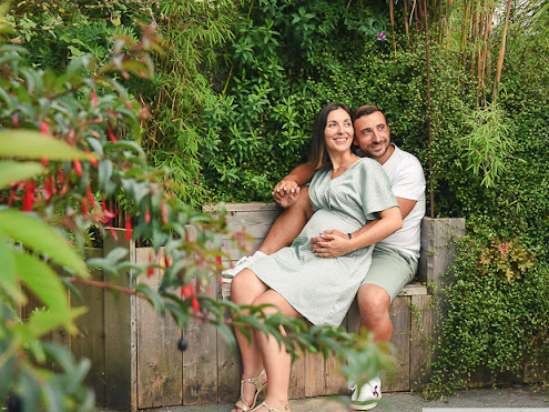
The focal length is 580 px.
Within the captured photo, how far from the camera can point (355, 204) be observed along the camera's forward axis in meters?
2.67

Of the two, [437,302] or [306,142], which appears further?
[306,142]

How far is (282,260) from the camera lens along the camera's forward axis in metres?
2.59

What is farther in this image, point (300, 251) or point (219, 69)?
point (219, 69)

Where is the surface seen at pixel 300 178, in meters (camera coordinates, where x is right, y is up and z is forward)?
(0.13, 0.14, 2.98)

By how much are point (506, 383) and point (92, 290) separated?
1.90 meters

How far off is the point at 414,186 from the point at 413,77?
58 centimetres

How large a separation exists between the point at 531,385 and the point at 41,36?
268 centimetres

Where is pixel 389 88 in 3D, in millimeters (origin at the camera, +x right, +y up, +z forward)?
(600, 613, 3055)

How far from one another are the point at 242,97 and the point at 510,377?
1871 mm

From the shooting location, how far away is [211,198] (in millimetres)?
2905

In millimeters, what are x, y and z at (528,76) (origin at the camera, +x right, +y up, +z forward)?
(1312, 671, 3065)

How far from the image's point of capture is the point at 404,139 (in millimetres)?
3055

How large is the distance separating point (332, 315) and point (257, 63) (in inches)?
55.6

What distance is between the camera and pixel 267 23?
3.09 m

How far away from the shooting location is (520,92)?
298cm

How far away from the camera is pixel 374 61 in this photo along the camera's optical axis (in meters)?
3.10

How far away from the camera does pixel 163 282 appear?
0.73 meters

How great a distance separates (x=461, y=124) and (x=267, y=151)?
99 centimetres

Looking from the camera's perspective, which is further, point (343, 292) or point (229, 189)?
point (229, 189)

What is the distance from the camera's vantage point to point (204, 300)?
79cm
